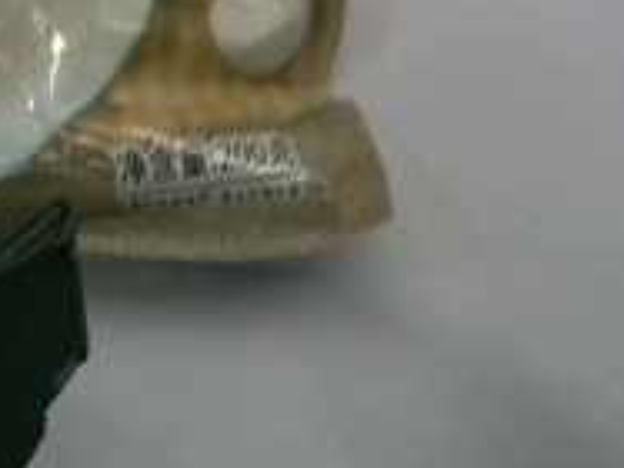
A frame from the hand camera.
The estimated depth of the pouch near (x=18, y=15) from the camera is 14.0 cm.
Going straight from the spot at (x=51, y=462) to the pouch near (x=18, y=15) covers 8.4 cm.
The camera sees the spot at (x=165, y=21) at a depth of 14.3 cm.
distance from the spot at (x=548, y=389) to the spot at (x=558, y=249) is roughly 3.0 cm
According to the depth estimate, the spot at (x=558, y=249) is 15.1 cm from the camera.
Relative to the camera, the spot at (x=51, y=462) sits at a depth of 14.0 cm.
